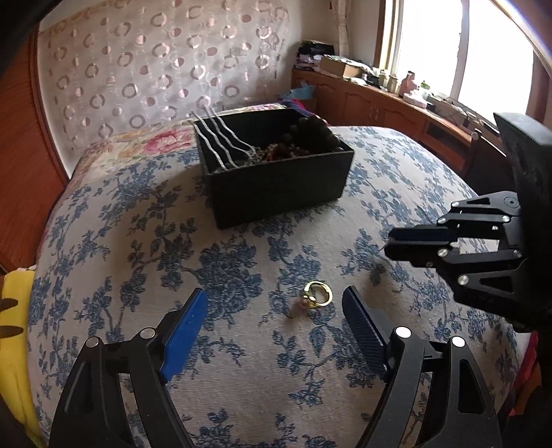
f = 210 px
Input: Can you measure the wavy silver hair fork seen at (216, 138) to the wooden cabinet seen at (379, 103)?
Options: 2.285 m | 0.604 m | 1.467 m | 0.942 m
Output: 1.467 m
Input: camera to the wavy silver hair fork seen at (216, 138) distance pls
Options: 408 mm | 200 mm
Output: 200 mm
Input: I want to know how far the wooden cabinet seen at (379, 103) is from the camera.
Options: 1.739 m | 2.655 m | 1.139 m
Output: 1.139 m
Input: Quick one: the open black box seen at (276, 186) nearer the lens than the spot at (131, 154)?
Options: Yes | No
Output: Yes
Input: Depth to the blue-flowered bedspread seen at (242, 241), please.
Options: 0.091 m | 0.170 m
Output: 0.170 m
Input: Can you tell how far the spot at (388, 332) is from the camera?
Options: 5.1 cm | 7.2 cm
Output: 7.2 cm
